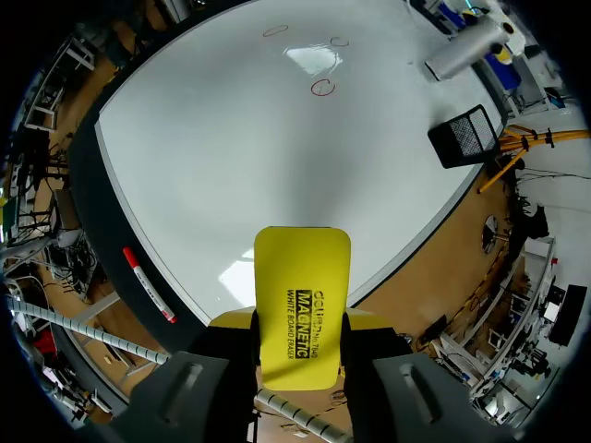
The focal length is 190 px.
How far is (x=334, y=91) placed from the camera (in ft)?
0.747

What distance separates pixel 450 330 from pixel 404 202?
6.659 feet

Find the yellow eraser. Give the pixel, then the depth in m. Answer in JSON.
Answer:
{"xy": [302, 304], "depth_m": 0.088}

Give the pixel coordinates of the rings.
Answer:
[321, 87]

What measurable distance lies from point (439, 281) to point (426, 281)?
0.159 meters

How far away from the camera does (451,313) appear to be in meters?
1.271

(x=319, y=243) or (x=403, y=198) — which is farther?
(x=403, y=198)

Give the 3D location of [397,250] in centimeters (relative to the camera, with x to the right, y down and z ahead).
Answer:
(14.3, 3.6, 26.0)

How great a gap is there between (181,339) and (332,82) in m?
0.478

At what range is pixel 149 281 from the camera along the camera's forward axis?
230 millimetres

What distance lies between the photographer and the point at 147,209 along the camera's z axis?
0.220 m

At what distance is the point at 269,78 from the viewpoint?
21.8 cm

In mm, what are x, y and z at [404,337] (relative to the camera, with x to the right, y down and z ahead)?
(830, 885, 1199)

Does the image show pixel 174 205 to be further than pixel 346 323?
Yes

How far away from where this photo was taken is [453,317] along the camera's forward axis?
128.5cm

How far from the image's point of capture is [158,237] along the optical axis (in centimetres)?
22.6

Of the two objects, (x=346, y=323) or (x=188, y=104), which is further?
(x=188, y=104)

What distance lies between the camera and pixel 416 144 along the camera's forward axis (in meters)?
0.246

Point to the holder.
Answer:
(469,137)

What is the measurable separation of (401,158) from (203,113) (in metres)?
0.291

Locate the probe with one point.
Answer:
(462, 52)
